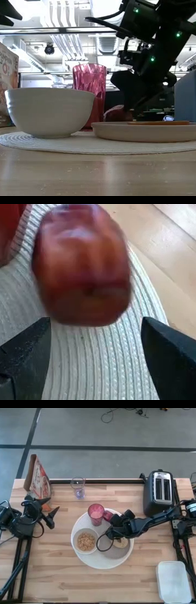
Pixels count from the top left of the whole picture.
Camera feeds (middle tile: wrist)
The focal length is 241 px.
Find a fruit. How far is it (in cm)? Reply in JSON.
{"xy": [82, 262], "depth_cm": 10.6}
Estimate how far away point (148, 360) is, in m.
0.098
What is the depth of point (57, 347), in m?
0.155
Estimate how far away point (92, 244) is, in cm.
10.8
